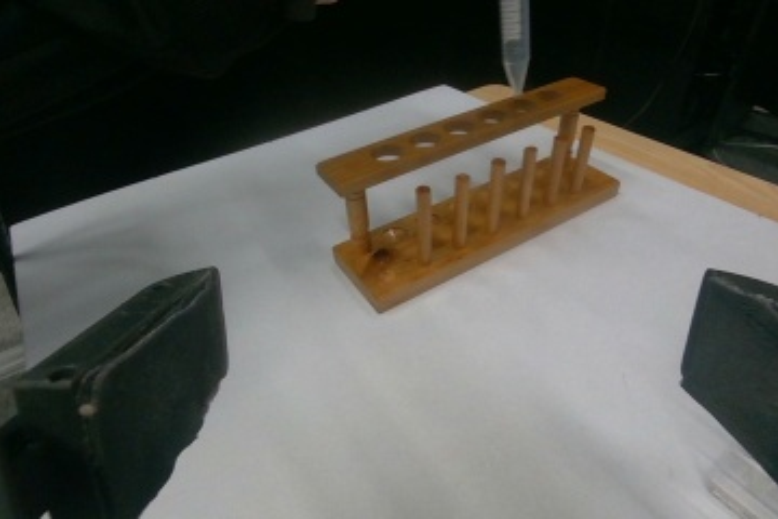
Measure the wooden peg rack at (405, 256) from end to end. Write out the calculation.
Real size ≈ 19.3 cm
Edge pixels: (351, 236), (589, 152)
Size in pixels = √((589 − 351)² + (236 − 152)²) = 252 px
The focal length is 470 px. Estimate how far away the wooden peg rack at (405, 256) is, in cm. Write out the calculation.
Depth = focal length × real size ÷ size in pixels = 470 × 19.3 ÷ 252 = 36.0 cm
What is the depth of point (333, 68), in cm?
105.4
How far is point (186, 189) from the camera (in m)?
0.455
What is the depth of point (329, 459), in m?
0.237
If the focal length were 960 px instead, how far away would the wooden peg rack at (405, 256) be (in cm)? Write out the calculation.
Depth = focal length × real size ÷ size in pixels = 960 × 19.3 ÷ 252 = 73.5 cm
